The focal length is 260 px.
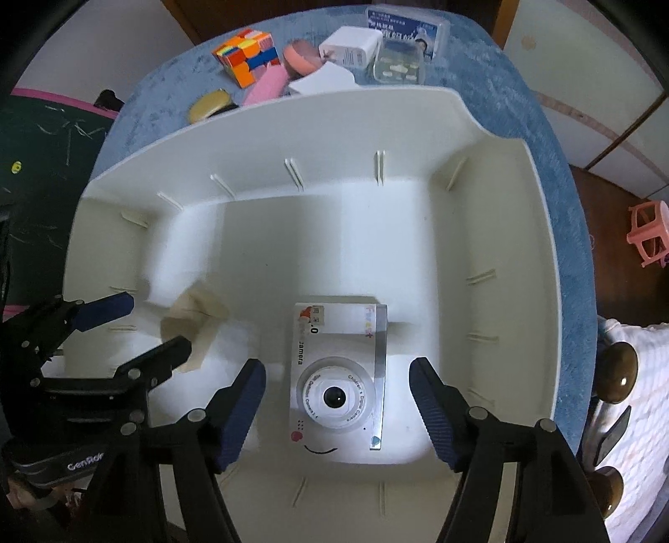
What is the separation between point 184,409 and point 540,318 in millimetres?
252

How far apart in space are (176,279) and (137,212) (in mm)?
84

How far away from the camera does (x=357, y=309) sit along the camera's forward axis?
0.146 m

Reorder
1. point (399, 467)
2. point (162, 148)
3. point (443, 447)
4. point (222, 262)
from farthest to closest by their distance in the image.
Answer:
point (222, 262), point (399, 467), point (162, 148), point (443, 447)

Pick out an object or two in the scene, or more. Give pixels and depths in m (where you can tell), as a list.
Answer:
- blue counter (501, 84)
- white bin (539, 233): 0.079 m

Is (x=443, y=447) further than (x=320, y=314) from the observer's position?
No

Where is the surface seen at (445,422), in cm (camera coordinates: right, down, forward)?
(3.6, 4.2, 7.3)

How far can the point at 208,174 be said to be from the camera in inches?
5.94

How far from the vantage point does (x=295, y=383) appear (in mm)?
142

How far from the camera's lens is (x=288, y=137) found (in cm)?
12.4

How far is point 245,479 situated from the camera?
0.489 feet

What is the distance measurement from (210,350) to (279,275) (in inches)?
3.15

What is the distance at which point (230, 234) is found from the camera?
0.601 feet

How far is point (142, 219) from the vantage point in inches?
7.51

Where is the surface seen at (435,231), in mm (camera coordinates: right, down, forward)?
(66, -43, 162)

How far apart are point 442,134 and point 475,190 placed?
1.59 inches

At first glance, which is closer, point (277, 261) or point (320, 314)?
point (320, 314)

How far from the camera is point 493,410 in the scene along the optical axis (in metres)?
0.113
